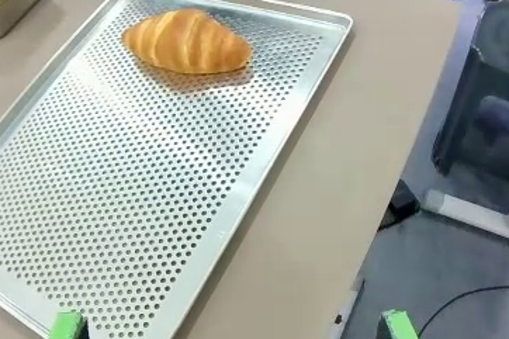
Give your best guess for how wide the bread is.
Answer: about 7 cm
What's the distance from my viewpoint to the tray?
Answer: about 44 cm
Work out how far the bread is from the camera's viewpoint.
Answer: about 48 cm
